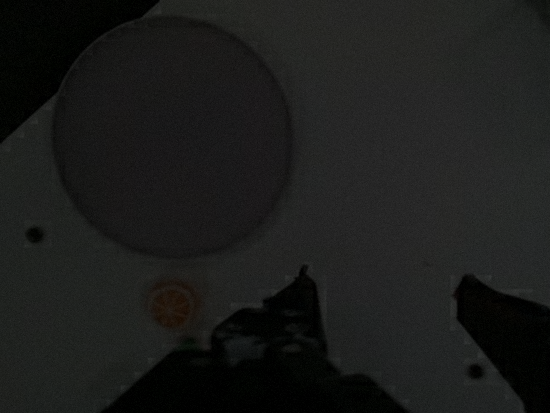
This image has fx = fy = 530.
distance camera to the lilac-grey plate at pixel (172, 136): 21.5in.
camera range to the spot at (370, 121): 22.0in.
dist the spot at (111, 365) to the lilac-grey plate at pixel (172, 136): 9.4in.
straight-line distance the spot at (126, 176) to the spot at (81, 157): 1.9in.
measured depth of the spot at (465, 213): 21.9in.
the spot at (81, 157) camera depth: 21.3in.
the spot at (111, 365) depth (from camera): 21.3in.
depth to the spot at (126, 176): 21.5in.
